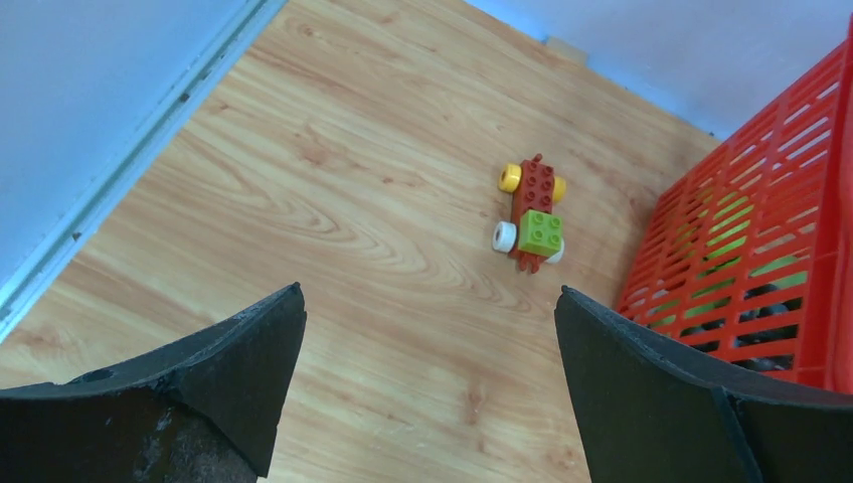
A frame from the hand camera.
gap between jaw tips and the basket at column 738, row 286? 0.229 m
